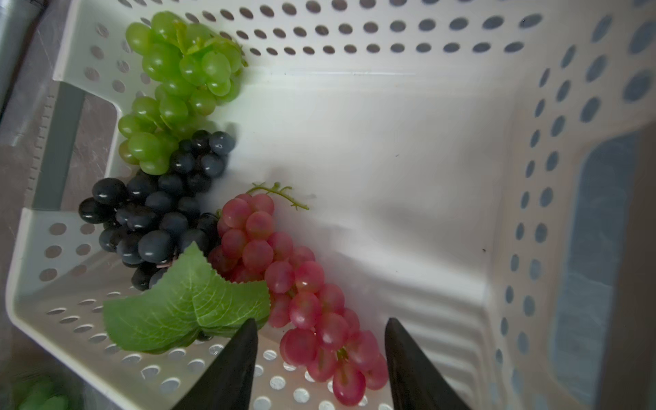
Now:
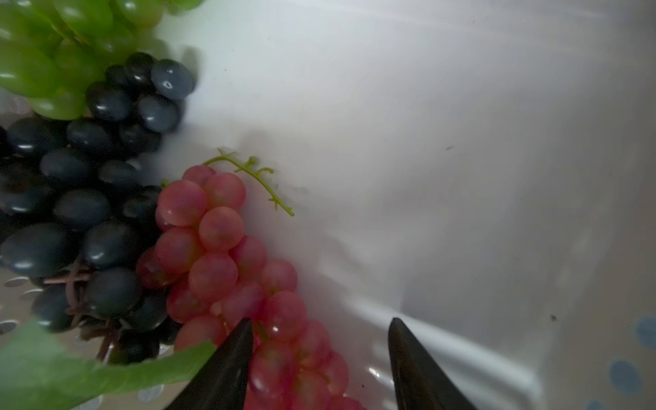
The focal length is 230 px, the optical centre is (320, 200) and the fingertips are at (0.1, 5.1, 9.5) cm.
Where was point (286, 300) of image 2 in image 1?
[310, 266]
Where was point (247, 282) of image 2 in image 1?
[281, 260]
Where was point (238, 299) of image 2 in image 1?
[276, 270]
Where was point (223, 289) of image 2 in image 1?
[266, 262]
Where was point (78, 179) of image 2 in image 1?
[167, 209]
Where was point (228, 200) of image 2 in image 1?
[263, 209]
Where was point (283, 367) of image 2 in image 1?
[313, 308]
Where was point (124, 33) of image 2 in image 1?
[191, 120]
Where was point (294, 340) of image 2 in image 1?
[318, 292]
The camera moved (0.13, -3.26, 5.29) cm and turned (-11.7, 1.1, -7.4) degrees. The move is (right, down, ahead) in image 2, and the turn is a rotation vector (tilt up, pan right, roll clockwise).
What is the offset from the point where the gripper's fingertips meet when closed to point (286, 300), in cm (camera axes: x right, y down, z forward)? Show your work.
Match in image 1: (310, 266)
Lens distortion: small
With the camera's turn undone = (310, 266) rotated by (11.7, -1.1, 7.4) degrees = (301, 215)
Parallax in y = 215 - 300 = -85 px
Pixels from centre = 215 - 200 = 15 px
Depth = (focal length * move down - pixels from centre * move ahead) / parallax = (230 * (-3.26) - 15 * 5.29) / (-85) = (-749.8 - 79.35) / (-85) = -829.15 / (-85) = 9.8 cm
Right of the camera ≈ -1.5 cm
Down from the camera ≈ 4.0 cm
From the fingertips = (right, down, depth) - fingertips = (-1.5, 4.0, 9.8) - (0.1, 5.1, 9.5) = (-1.6, -1.1, 0.3) cm
Between the fingers? maybe
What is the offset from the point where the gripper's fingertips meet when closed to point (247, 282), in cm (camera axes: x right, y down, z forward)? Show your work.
Match in image 1: (281, 260)
Lens distortion: small
With the camera's turn undone = (281, 260) rotated by (11.7, -1.1, 7.4) degrees = (273, 206)
Parallax in y = 206 - 282 = -76 px
Pixels from centre = 206 - 200 = 6 px
Depth = (focal length * move down - pixels from centre * move ahead) / parallax = (230 * (-3.26) - 6 * 5.29) / (-76) = (-749.8 - 31.74) / (-76) = -781.54 / (-76) = 10.3 cm
Right of the camera ≈ -3.3 cm
Down from the camera ≈ 3.4 cm
From the fingertips = (right, down, depth) - fingertips = (-3.3, 3.4, 10.3) - (0.1, 5.1, 9.5) = (-3.4, -1.7, 0.8) cm
Between the fingers? maybe
